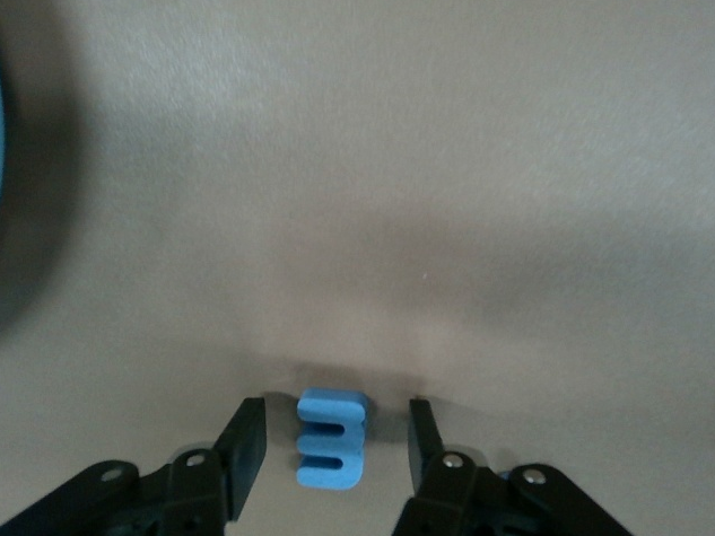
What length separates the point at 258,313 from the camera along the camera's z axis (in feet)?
0.500

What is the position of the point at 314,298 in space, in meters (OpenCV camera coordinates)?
(-0.015, 0.010, 0.149)

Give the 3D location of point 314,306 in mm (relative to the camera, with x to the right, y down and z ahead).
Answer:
(-15, 13, 150)

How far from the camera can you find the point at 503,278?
0.469 ft

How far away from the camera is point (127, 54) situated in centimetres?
13.6

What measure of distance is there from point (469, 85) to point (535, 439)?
0.403ft

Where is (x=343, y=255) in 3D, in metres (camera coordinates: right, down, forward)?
(-0.004, -0.004, 0.145)

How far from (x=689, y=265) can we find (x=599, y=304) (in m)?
0.030

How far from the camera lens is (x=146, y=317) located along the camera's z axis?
0.156 m

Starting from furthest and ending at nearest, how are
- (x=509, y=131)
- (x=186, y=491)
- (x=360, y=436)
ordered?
(x=360, y=436) > (x=509, y=131) > (x=186, y=491)

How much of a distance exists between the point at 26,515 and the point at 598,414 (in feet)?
0.542

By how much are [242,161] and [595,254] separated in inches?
4.62

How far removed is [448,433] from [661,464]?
76 millimetres

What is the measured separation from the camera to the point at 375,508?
6.56 inches

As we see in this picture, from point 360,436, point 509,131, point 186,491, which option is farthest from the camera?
point 360,436

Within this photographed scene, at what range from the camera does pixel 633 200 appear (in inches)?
5.28

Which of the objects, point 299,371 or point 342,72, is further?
point 299,371

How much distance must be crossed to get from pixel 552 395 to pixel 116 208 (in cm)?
16.2

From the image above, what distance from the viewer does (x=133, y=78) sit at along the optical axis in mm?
138

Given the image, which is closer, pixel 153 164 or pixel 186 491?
pixel 186 491

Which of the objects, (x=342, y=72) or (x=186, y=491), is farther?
(x=342, y=72)

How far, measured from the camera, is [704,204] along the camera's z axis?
13.3 centimetres

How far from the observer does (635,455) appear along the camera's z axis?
0.153 metres
